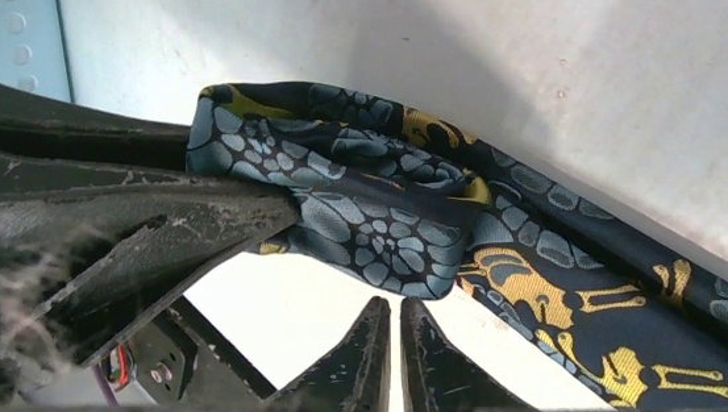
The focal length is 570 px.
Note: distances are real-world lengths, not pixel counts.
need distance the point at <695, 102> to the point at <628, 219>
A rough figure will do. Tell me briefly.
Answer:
Straight line: 4 cm.
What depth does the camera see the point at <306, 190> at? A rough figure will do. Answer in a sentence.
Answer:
It's roughly 16 cm from the lens.
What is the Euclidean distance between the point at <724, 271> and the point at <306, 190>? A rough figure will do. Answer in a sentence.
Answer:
It's about 11 cm.
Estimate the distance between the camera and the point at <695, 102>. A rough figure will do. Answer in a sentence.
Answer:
It's 13 cm away.
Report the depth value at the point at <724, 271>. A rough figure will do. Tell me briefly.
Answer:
Roughly 14 cm from the viewpoint.
